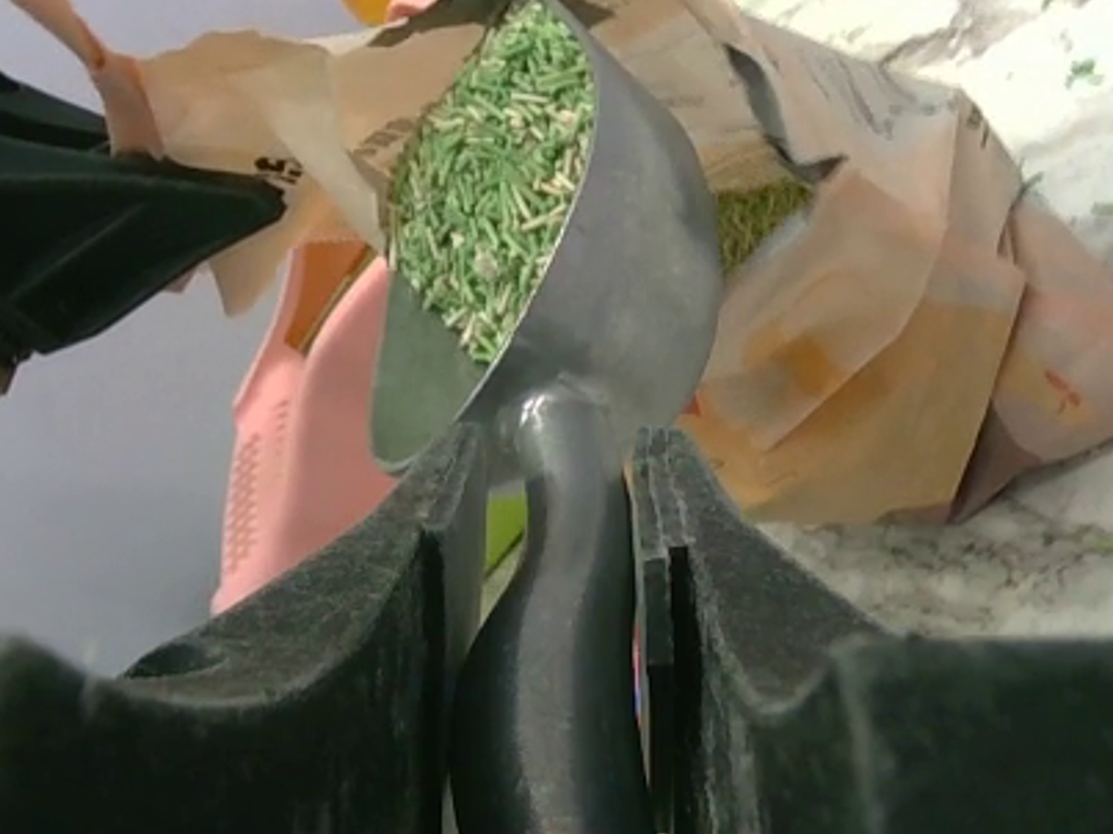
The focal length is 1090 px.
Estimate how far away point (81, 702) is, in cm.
4.0
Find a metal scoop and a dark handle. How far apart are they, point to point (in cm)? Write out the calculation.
Metal scoop: pixel (603, 357), depth ~ 16.4 cm
Dark handle: pixel (556, 816), depth ~ 8.9 cm
Offset in the image plane ~ 3.5 cm
Depth offset = 16.4 - 8.9 = 7.5 cm
Distance = sqrt(offset in the image plane**2 + depth offset**2) = sqrt(3.5**2 + 7.5**2) = 8.3 cm
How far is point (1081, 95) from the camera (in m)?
0.390
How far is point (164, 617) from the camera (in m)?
0.857
